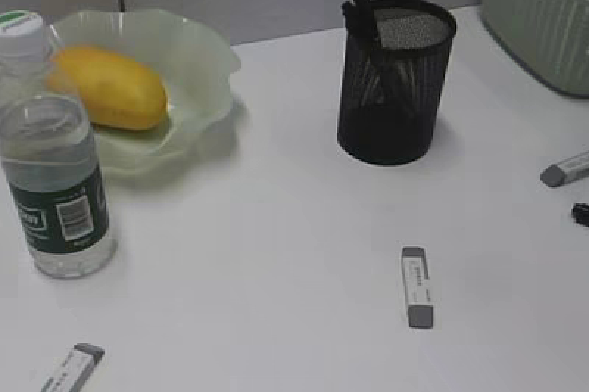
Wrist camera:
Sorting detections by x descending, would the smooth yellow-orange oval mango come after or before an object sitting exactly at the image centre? after
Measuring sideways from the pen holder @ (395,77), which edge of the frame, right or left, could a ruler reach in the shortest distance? right
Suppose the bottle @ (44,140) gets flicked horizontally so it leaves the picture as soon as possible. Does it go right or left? left
